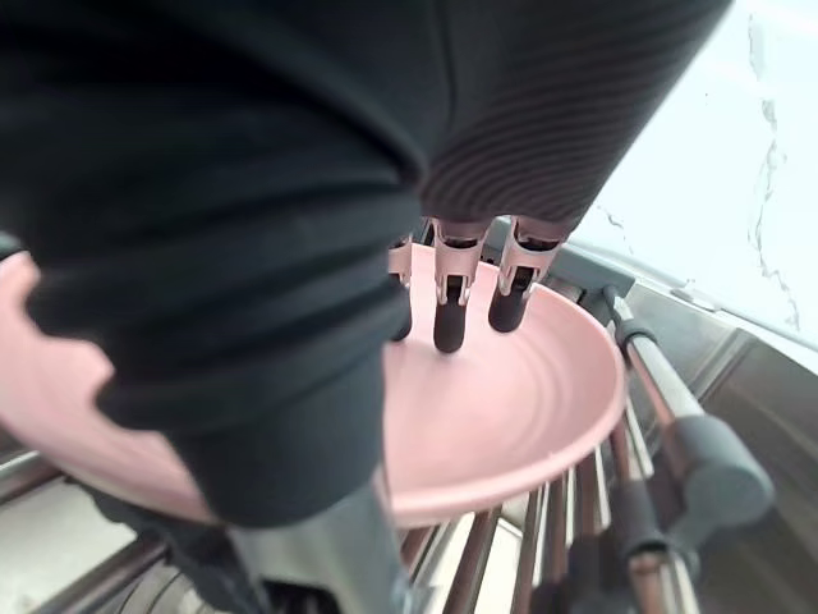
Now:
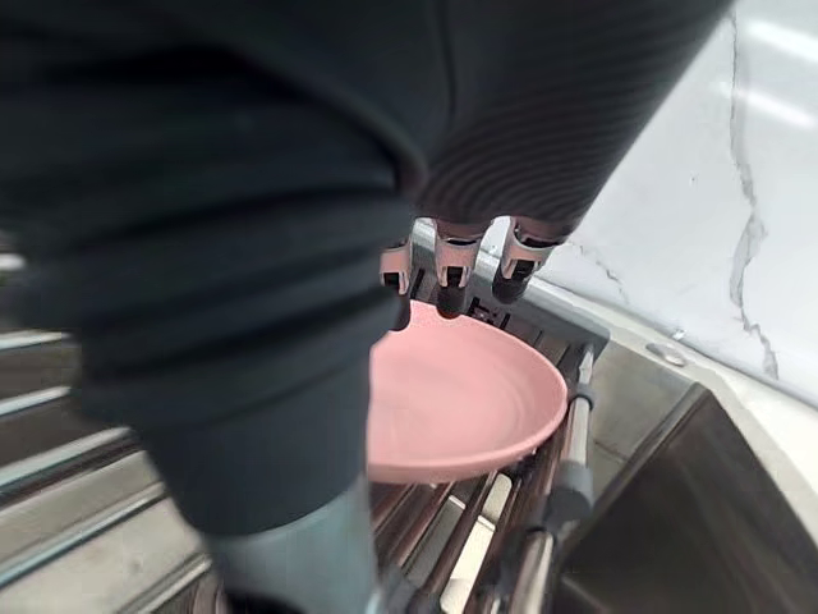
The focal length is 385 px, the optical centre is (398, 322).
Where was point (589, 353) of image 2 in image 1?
[616, 295]
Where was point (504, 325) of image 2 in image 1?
hidden
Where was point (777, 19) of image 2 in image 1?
out of view
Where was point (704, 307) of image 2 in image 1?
[720, 252]
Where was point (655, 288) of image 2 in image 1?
[664, 233]
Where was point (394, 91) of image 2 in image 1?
on the gripper
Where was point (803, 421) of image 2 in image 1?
out of view
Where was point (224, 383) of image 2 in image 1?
on the gripper
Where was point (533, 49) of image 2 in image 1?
on the gripper
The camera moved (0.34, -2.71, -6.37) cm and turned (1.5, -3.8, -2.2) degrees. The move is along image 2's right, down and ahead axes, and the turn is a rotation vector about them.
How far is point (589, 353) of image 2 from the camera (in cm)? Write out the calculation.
In image 1: (616, 295)
Lens distortion: small
With the camera's turn undone = (616, 295) rotated by (-1.5, 3.8, 2.2) degrees = (652, 313)
Parallax in x = 652 - 589 = 63 px
Pixels from centre = 652 - 398 = 254 px
Depth = (focal length × move right - pixels from centre × move ahead) / parallax = (385 × 0.34 - 254 × (-6.37)) / 63 = (130.9 - (-1617.98)) / 63 = 1748.88 / 63 = 27.8 cm
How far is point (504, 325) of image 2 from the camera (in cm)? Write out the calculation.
In image 1: hidden, so can't triangulate
Estimated depth ≈ 32.7 cm
